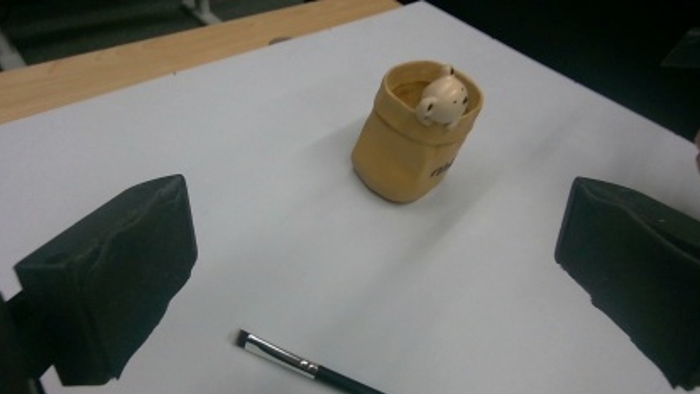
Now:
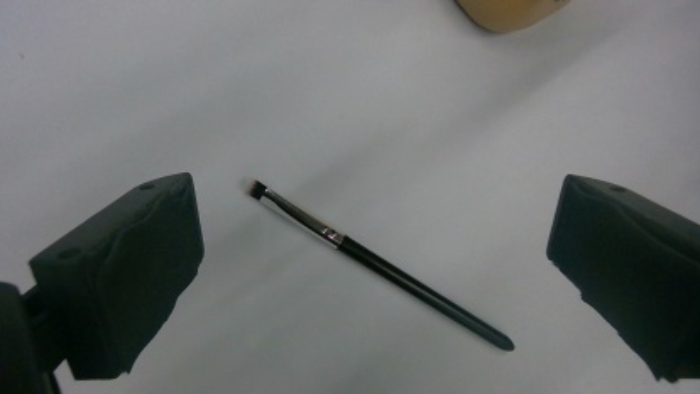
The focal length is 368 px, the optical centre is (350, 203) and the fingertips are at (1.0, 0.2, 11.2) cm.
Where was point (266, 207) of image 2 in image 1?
[250, 352]
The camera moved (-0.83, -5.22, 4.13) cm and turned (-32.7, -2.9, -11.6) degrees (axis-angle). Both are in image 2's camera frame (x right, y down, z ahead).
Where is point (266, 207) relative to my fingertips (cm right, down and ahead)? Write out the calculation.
Match in image 1: (250, 352)
Lens distortion: small
Corrected for the turn = (250, 352) rotated by (32.7, 2.9, 11.6) degrees = (269, 115)
Disparity in y = 115 − 207 = -92 px
Pixels from centre = 115 − 203 = -88 px
Depth = (focal length × move down − pixels from centre × move ahead) ÷ disparity = (368 × (-5.22) − (-88) × 4.13) ÷ (-92) = (-1920.96 − (-363.44)) ÷ (-92) = -1557.52 ÷ (-92) = 16.9 cm
Right of the camera = (x − centre x) × depth ÷ focal length = (266 − 350) × 16.9 ÷ 368 = -3.9 cm
Down from the camera = (y − centre y) × depth ÷ focal length = (207 − 203) × 16.9 ÷ 368 = 0.2 cm
Offset = (right, down, depth) − fingertips = (-3.9, 0.2, 16.9) − (1.0, 0.2, 11.2) = (-4.9, 0.0, 5.7) cm
If I closed now, would that point be between the fingertips? no
